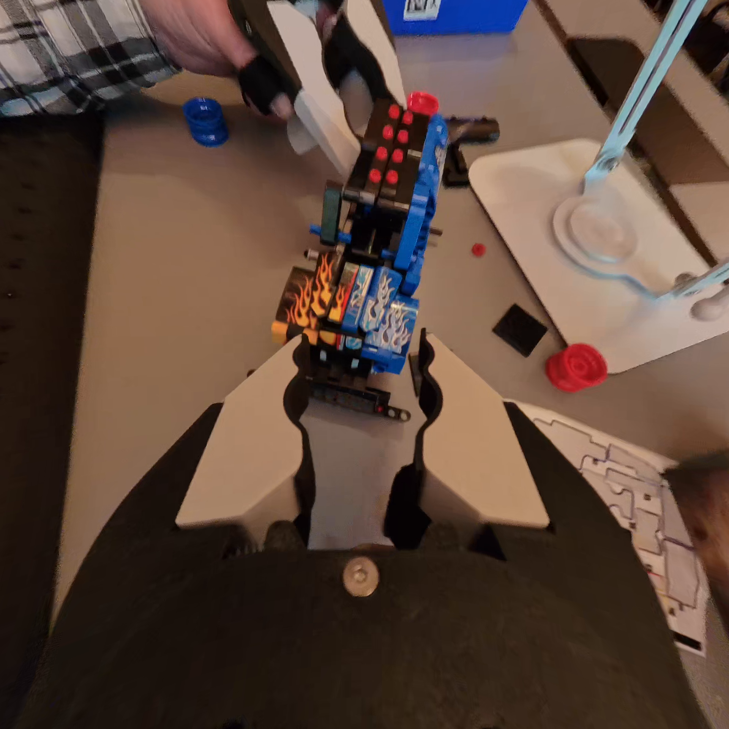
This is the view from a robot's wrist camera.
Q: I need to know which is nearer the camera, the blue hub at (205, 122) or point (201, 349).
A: Point (201, 349)
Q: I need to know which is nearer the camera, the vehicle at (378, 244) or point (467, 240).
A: The vehicle at (378, 244)
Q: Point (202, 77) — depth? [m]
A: 0.303 metres
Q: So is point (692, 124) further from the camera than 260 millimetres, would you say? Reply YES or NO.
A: YES
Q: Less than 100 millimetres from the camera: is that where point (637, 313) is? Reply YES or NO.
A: NO
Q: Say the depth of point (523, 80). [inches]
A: 13.8 inches
